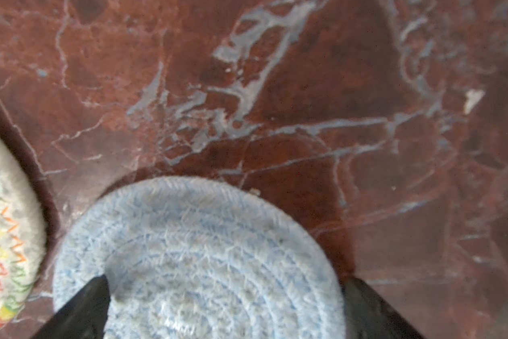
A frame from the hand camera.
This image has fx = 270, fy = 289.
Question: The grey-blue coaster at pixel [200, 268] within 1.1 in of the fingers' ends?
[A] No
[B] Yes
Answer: [B]

